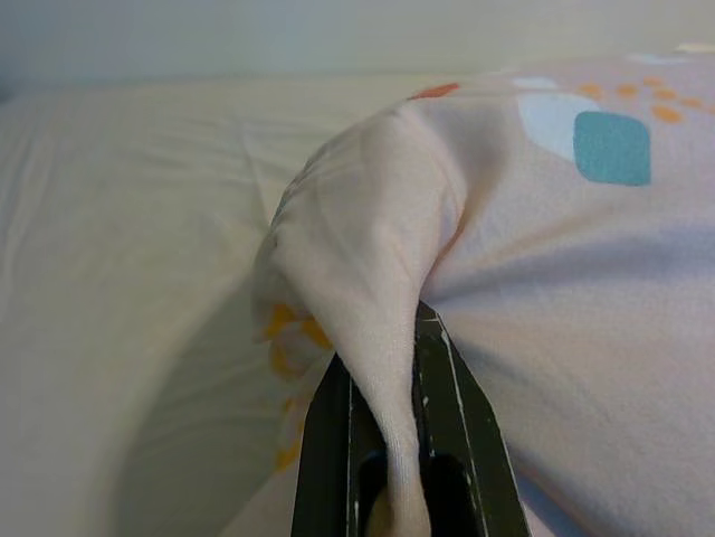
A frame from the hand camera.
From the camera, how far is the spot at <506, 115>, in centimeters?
11.4

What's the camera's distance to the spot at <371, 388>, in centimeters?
7.0

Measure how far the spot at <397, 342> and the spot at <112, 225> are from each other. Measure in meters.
0.461

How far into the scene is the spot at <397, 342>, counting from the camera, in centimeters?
7.5

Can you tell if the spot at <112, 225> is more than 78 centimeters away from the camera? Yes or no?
No.

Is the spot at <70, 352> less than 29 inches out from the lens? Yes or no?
Yes.

